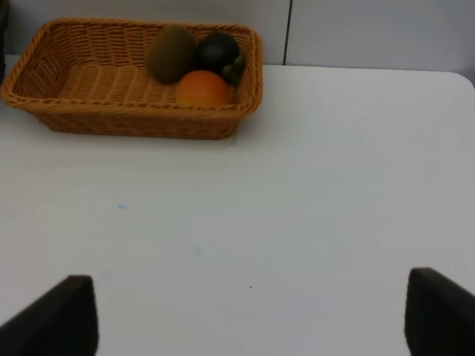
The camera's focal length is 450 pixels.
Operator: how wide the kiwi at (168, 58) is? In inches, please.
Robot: 3.3
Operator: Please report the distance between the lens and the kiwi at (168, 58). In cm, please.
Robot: 65.5
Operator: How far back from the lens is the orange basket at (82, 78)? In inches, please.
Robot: 27.6
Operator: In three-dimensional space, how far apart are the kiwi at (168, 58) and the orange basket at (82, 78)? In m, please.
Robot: 0.150
